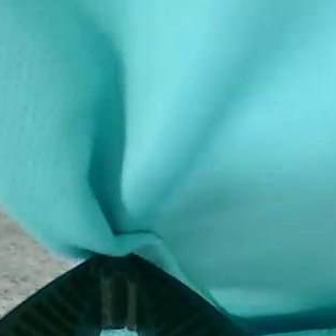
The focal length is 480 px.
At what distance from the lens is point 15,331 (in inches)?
3.69

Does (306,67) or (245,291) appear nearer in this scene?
(306,67)

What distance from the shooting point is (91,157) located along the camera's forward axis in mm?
100

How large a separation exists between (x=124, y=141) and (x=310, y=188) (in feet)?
0.133

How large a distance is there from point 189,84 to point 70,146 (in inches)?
1.11

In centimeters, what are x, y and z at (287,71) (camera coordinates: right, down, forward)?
(2.1, -1.7, 8.7)

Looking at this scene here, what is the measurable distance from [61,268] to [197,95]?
7.2cm

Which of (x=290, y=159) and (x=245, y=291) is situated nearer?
(x=290, y=159)

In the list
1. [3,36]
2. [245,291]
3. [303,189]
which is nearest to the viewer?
[3,36]

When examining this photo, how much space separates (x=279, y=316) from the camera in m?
0.130

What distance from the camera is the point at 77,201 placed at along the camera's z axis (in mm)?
105

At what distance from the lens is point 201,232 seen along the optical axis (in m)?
0.111

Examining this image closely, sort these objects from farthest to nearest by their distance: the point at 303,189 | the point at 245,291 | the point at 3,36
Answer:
the point at 245,291, the point at 303,189, the point at 3,36

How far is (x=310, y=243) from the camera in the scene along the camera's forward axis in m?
0.110

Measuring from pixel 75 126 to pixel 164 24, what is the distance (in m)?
0.028

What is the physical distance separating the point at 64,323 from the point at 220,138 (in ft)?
0.162

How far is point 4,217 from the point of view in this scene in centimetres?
12.3

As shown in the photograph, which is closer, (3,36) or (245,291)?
(3,36)

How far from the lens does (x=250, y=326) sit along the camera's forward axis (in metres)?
0.132

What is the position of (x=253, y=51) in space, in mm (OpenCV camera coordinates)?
(14, -19, 81)

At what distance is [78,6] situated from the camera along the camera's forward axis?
0.081m

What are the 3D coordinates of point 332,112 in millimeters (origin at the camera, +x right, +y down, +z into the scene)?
(30, -10, 90)

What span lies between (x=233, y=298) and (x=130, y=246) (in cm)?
3.6
